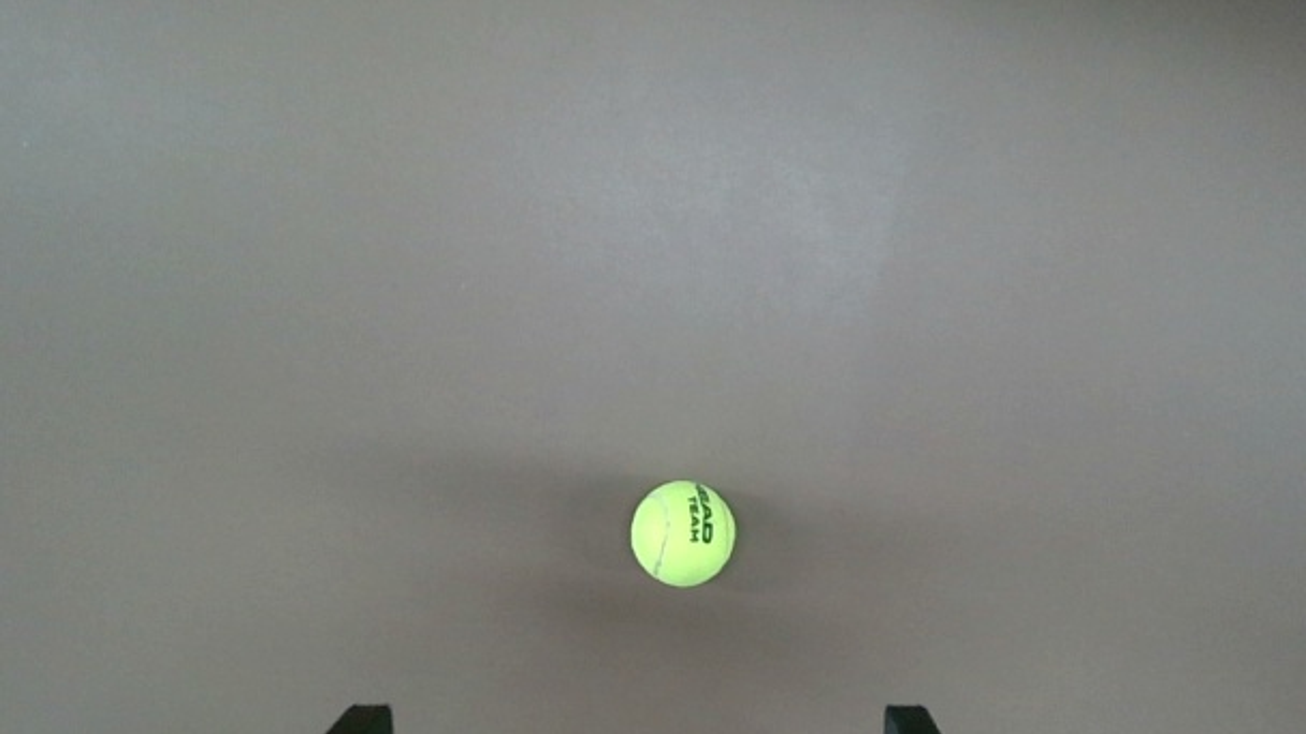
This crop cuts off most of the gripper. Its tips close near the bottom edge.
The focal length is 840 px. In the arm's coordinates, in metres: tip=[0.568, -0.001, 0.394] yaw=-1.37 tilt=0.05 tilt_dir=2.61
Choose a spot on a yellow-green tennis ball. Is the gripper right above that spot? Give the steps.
Yellow-green tennis ball: at (684, 524)
Going straight down, the gripper lands at: (700, 420)
Offset right in the picture ≈ -0.010 m
Offset up in the picture ≈ -0.055 m
Picture right, in the arm's axes = (cos(yaw), sin(yaw)) = (cos(-1.37), sin(-1.37)) = (0.199, -0.980)
Picture up, in the arm's axes = (-sin(yaw), cos(yaw)) = (0.980, 0.199)
Move = offset right * picture right + offset up * picture up = -0.010 * (0.199, -0.980) + (-0.055) * (0.980, 0.199) = (-0.056, -0.001) m
Target = tip + move = (0.568, -0.001) + (-0.056, -0.001) = (0.512, -0.002) m
Distance to move = sqrt((-0.056)^2 + (-0.001)^2) = 0.056 m
Lined up (within 0.02 m)? 0.056 >= 0.02, so no
